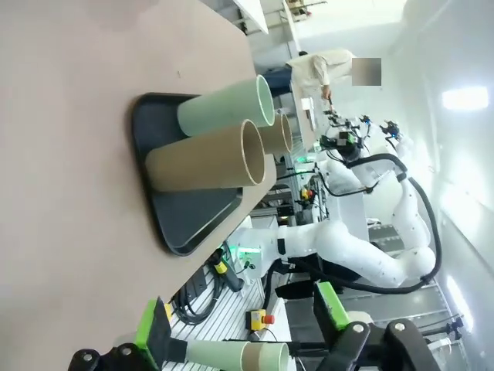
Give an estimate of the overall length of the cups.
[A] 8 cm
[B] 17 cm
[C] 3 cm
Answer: [B] 17 cm
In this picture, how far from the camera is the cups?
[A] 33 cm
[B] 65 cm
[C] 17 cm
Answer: [A] 33 cm
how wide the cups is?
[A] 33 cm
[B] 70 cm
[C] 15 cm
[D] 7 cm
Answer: [D] 7 cm
